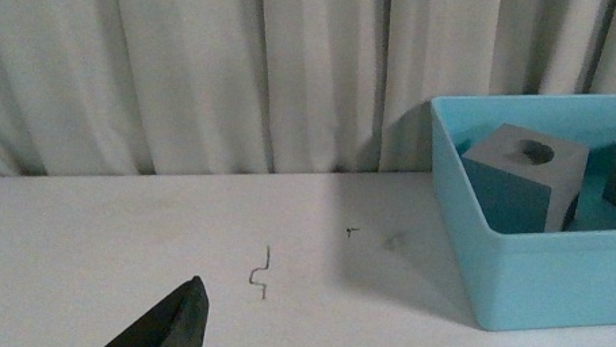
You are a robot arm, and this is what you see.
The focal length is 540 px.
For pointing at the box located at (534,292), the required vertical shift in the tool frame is down.
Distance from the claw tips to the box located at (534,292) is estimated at 0.330 meters.
